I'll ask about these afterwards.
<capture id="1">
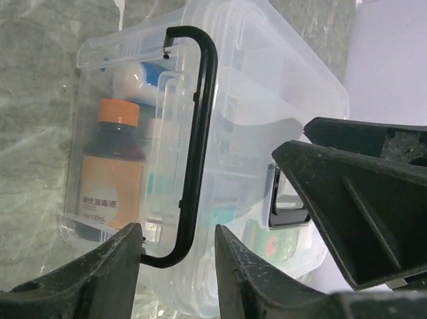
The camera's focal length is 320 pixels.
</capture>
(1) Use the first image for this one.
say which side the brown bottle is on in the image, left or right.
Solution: Left
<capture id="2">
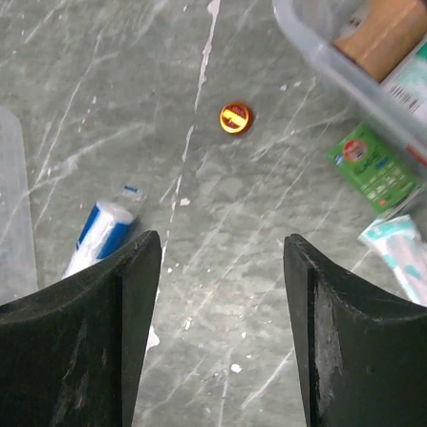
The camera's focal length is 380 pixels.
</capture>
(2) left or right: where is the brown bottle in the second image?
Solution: Right
